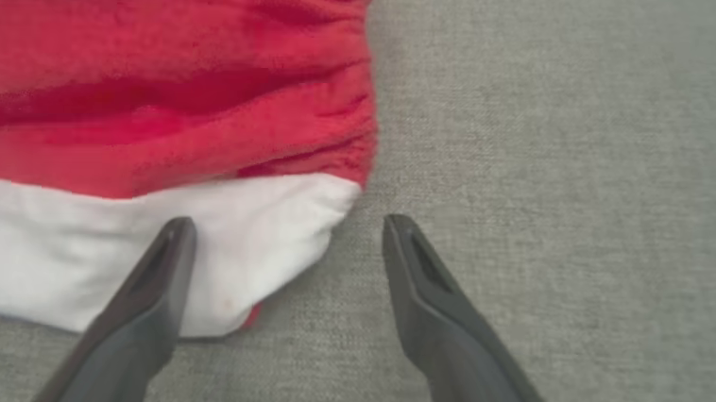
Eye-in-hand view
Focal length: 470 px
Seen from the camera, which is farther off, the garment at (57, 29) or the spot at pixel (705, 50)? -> spot at pixel (705, 50)
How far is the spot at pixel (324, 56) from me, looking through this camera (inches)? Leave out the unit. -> 3.8
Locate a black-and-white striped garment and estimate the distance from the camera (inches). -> not in the image
